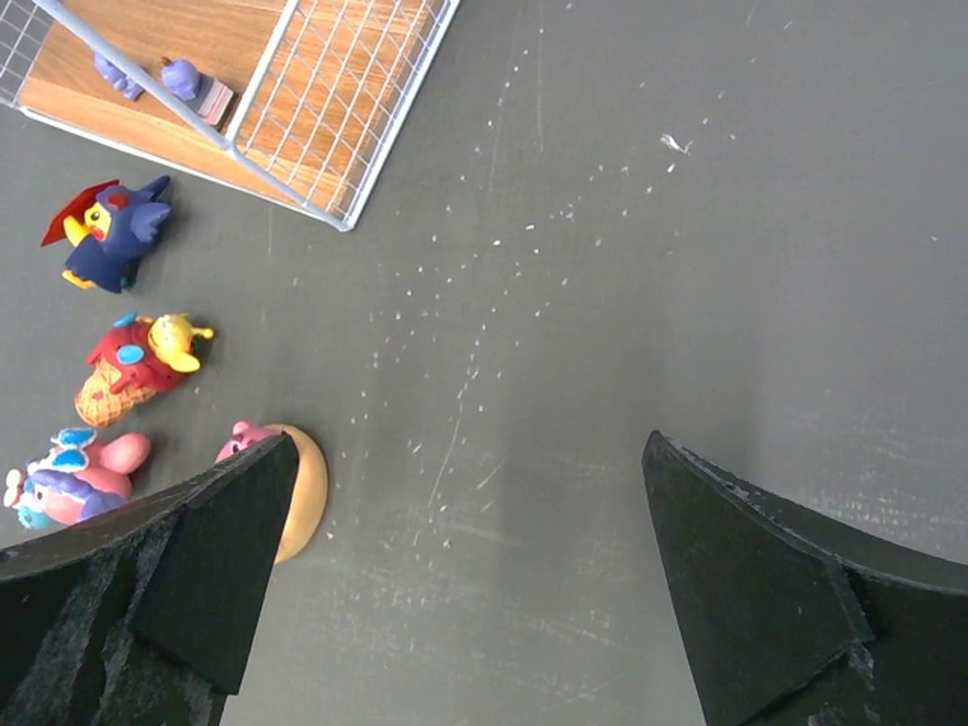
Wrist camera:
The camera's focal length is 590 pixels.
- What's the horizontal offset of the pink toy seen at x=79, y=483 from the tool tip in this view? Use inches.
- 7.3 in left, approximately.
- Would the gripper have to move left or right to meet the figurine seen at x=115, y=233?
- It's left for the figurine seen at x=115, y=233.
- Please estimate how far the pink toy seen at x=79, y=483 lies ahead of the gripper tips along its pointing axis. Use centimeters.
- Still 5.6 cm.
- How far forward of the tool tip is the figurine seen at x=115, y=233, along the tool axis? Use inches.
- About 6.9 in, forward only.
